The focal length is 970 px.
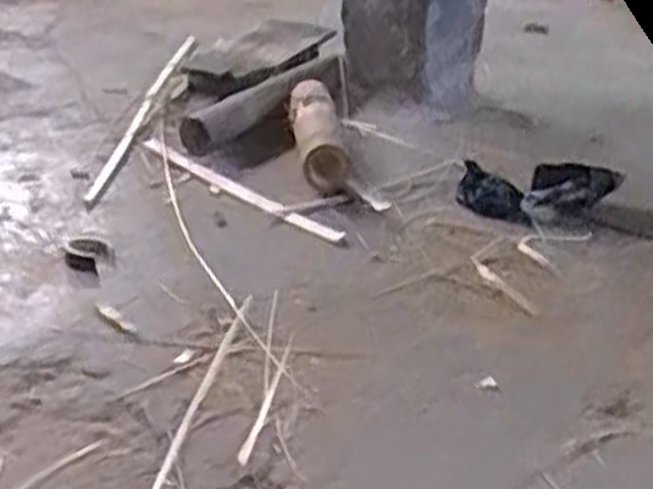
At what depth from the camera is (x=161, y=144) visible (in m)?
1.595

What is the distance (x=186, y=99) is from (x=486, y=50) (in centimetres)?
69.6

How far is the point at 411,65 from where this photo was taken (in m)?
1.841

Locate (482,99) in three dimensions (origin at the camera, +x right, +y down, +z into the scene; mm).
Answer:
(293, -272, 1835)

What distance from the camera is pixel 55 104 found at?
1.698 meters

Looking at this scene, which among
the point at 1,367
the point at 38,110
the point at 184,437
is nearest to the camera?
the point at 184,437

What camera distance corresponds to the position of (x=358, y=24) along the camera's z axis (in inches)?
74.56

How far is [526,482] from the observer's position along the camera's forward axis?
3.111 feet

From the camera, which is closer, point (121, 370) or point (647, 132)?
point (121, 370)

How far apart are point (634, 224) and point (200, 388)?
2.389ft

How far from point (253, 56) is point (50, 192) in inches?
21.04

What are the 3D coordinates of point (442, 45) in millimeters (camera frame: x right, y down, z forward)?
(216, -371, 1832)

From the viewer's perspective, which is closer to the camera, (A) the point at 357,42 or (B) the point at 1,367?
(B) the point at 1,367

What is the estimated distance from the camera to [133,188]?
1453mm

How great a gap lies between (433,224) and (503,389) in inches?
15.76

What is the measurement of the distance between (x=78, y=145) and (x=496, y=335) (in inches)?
31.75

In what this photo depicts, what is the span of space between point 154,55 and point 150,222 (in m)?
0.941

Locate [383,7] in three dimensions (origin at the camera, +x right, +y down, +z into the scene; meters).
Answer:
(0.107, -0.442, 1.838)

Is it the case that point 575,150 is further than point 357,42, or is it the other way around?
point 357,42

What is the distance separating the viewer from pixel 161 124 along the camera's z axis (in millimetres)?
1648

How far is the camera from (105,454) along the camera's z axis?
936 millimetres

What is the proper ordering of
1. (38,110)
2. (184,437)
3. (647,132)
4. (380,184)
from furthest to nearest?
1. (647,132)
2. (38,110)
3. (380,184)
4. (184,437)

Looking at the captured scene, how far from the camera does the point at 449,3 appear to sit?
71.03 inches
